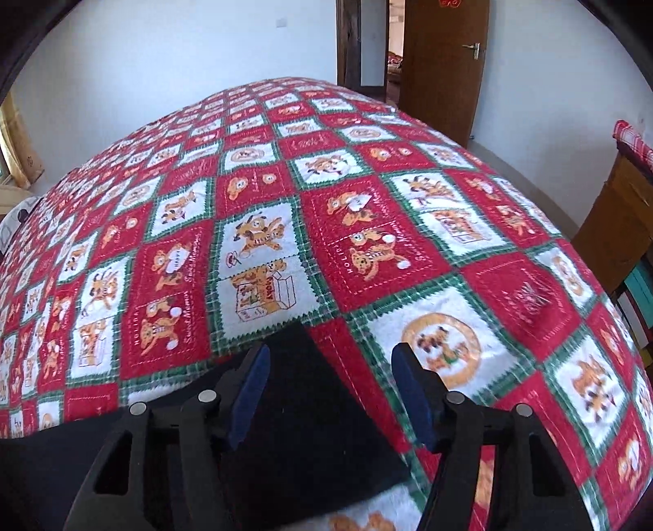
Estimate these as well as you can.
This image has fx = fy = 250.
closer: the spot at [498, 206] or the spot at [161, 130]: The spot at [498, 206]
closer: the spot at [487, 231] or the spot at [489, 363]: The spot at [489, 363]
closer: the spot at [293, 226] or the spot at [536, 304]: The spot at [536, 304]
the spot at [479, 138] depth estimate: 155.2 cm
